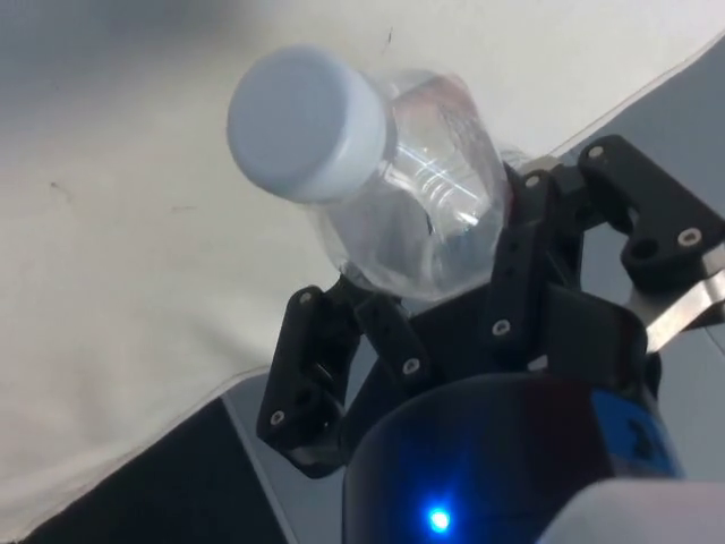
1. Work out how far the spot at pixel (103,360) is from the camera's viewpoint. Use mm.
469mm
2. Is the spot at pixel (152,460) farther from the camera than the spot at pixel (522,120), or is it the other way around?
the spot at pixel (152,460)
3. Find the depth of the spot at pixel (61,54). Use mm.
240mm
